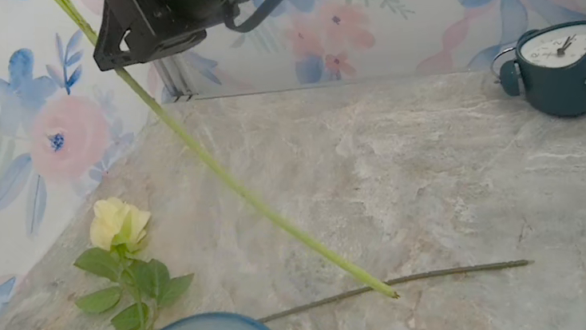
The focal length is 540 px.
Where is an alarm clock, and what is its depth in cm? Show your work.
Pixel: (560, 65)
Edge pixels: (547, 29), (564, 116)
Span in the image = sqrt((564 - 547)**2 + (116 - 29)**2) = 89 px
Physical span ~ 8.9 cm
Distance from the camera = focal length * physical span / span in the image = 540 * 8.9 / 89 = 54.0 cm
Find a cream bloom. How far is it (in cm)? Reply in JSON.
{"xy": [118, 228], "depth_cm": 64.3}
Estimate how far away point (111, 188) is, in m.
0.79
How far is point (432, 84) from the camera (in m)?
0.66
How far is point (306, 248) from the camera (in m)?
0.54
